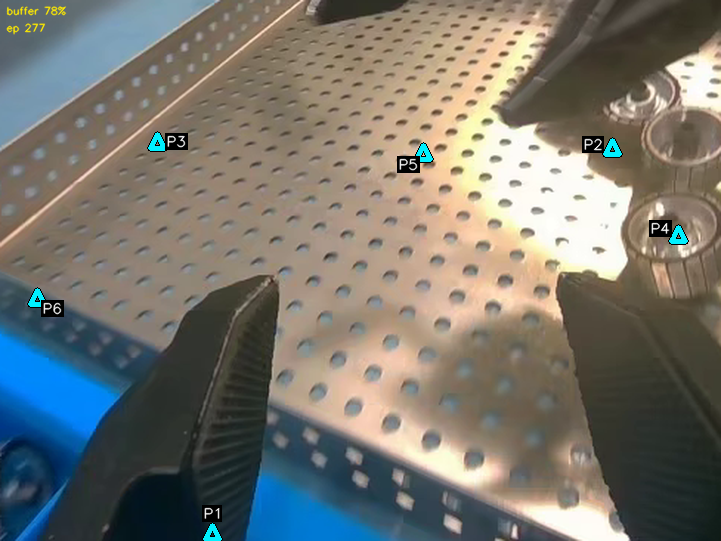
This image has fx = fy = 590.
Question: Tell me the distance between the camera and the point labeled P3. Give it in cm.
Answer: I'd say 34 centimetres.

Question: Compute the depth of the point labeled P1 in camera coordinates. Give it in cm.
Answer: I'd estimate 7 centimetres.

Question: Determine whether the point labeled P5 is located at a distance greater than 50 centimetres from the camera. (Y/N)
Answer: N

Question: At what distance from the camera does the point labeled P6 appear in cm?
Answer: Roughly 21 centimetres from the viewpoint.

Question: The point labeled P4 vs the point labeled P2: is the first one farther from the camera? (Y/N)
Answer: N

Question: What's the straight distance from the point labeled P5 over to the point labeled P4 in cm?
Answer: Roughly 13 centimetres in a straight line.

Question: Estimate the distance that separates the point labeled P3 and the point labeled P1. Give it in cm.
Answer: My estimate is 31 centimetres.

